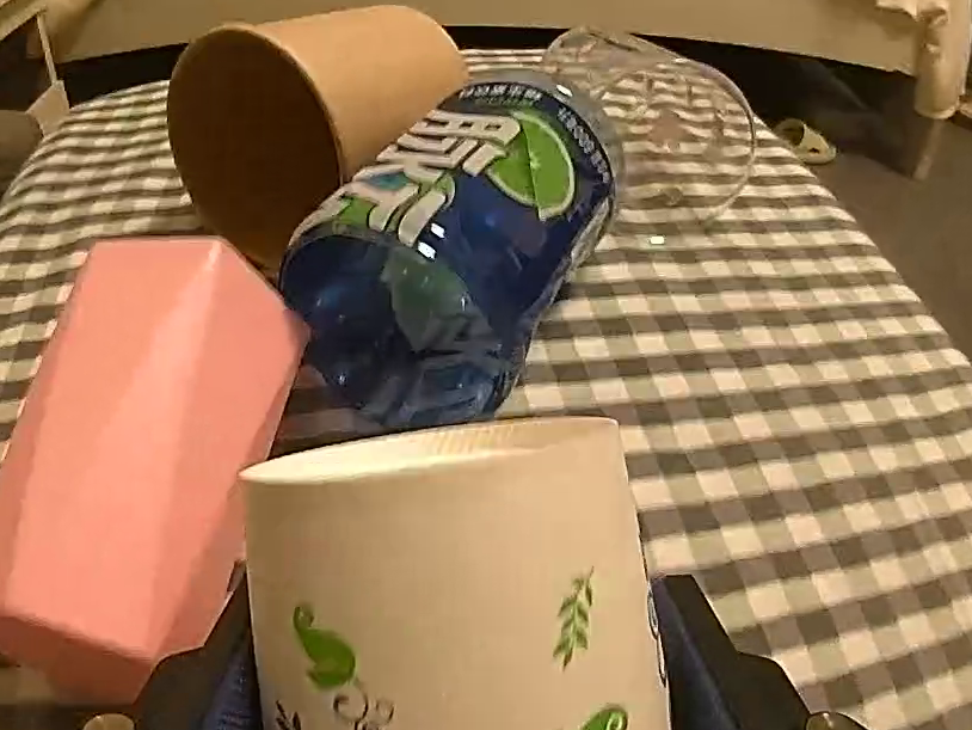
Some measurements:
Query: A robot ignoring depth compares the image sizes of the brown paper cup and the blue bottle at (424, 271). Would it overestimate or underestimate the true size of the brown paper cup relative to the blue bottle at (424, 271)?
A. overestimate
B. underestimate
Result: B
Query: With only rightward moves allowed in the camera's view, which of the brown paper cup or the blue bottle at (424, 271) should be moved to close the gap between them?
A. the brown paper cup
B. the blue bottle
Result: A
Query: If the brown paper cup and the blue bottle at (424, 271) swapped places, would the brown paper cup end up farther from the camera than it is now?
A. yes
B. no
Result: B
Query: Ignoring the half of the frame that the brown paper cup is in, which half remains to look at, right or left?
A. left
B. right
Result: B
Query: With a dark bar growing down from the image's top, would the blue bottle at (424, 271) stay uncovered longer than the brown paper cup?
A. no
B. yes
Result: B
